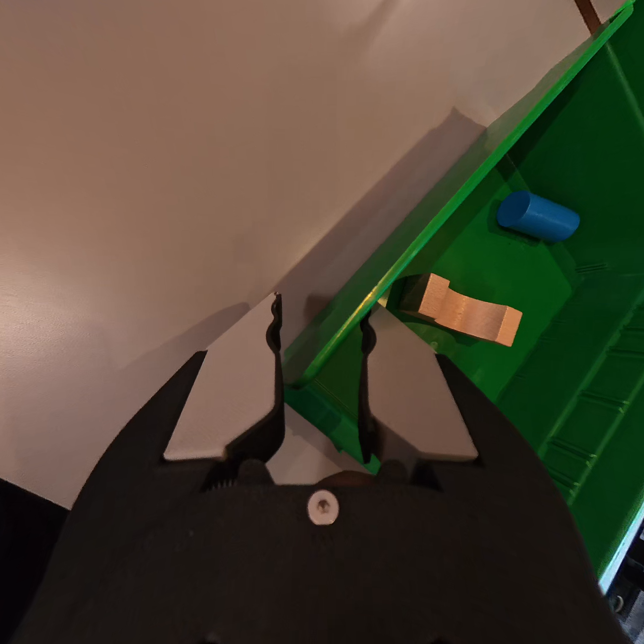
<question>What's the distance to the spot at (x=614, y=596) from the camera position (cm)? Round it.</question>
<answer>152 cm</answer>
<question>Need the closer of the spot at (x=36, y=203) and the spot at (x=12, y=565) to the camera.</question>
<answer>the spot at (x=36, y=203)</answer>
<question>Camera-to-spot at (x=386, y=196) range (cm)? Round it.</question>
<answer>21 cm</answer>
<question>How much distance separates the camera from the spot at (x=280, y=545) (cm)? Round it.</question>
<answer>4 cm</answer>
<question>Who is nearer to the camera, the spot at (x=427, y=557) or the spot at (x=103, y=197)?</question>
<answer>the spot at (x=427, y=557)</answer>
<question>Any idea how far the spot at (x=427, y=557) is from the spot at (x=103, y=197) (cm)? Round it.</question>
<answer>21 cm</answer>
